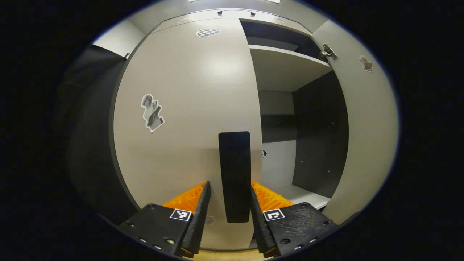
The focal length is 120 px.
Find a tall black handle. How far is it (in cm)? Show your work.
Location: (235, 174)
Endpoints: (221, 178), (251, 176)
Size in pixels = sqrt((251 - 221)^2 + (178 - 176)^2) = 30 px
True size: about 3.0 cm
Distance = focal length * true size / size in pixels = 120 * 3.0 / 30 = 12.0 cm
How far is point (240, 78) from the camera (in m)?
0.146
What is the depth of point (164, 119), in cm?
13.7
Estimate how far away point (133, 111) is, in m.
0.130
